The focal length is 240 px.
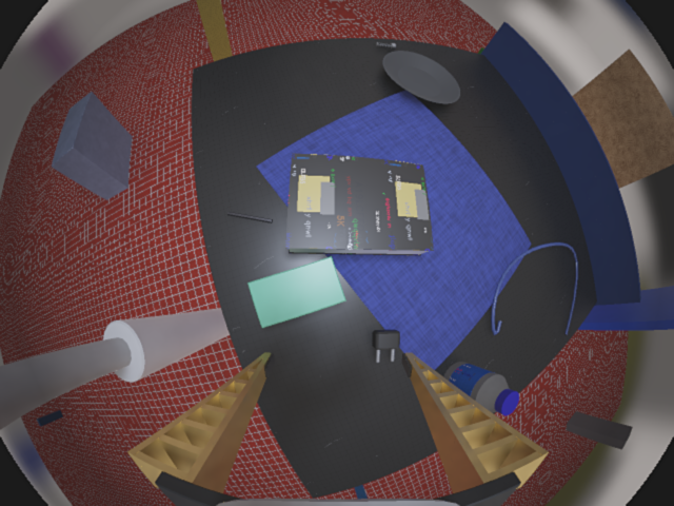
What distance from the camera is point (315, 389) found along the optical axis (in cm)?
26.5

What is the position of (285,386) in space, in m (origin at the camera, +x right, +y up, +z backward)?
(-0.064, -0.166, -0.261)

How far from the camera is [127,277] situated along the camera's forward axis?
41.52 inches

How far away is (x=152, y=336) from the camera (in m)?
0.257

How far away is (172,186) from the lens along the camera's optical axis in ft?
3.887

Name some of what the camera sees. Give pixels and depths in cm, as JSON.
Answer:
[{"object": "plug", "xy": [385, 342], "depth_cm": 26.3}, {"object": "plate", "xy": [421, 76], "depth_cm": 37.8}, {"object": "block", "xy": [296, 292], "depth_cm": 25.3}, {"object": "book", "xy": [357, 207], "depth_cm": 27.2}, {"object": "bottle", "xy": [483, 387], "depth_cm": 20.9}]

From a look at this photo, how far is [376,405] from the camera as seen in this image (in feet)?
0.884

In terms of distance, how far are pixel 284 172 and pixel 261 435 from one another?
54.29 inches

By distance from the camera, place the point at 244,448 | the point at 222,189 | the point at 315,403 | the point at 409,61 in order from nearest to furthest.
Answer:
the point at 315,403
the point at 222,189
the point at 409,61
the point at 244,448

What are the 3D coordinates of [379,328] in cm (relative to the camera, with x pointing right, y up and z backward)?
(5.4, -9.5, -28.8)

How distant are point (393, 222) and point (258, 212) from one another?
17.0 centimetres

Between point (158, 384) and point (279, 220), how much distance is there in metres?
1.443

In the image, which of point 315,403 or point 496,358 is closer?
point 315,403

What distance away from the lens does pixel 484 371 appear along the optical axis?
0.234m

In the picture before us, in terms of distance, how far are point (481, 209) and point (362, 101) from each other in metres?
0.269

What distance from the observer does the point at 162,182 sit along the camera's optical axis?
117.9cm

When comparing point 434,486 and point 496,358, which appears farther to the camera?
point 434,486

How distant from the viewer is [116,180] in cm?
100.6
